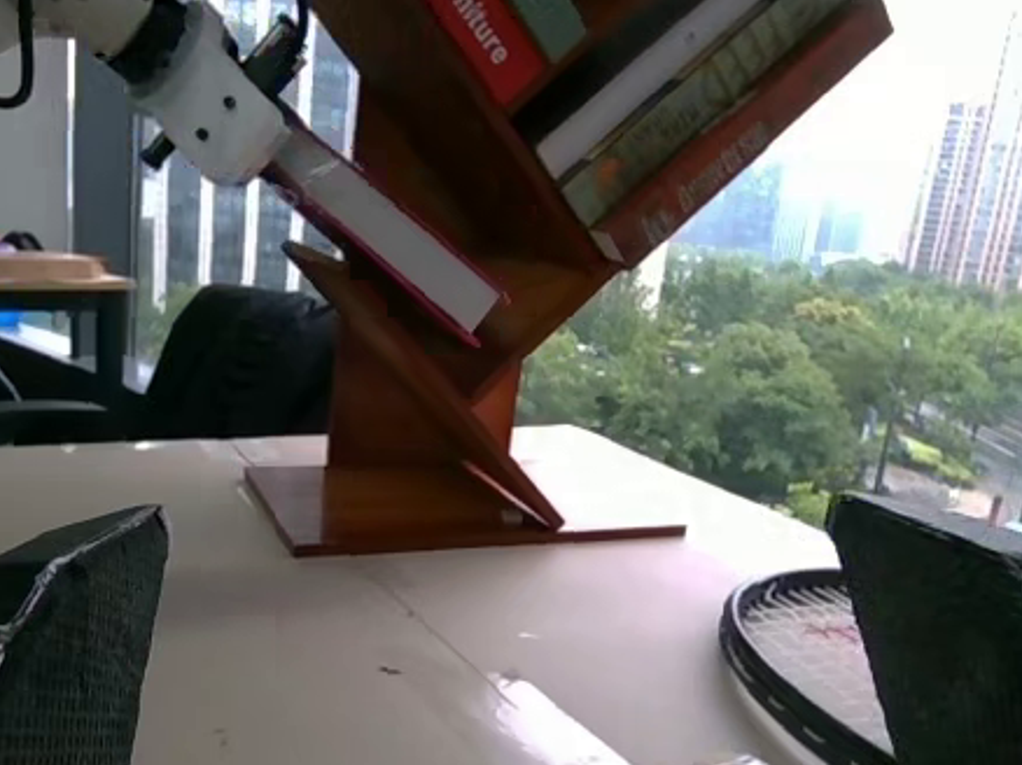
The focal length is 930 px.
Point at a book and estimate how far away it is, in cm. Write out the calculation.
Position in the image: (661, 206)
Opposite edges: (615, 245), (883, 9)
Size in the image = sqrt((883 - 615)^2 + (245 - 9)^2) = 357 px
Real size: about 19.6 cm
Distance = focal length * real size / size in the image = 930 * 19.6 / 357 = 51.1 cm
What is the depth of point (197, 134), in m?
0.438
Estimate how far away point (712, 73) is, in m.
0.524
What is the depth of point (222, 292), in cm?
102.4
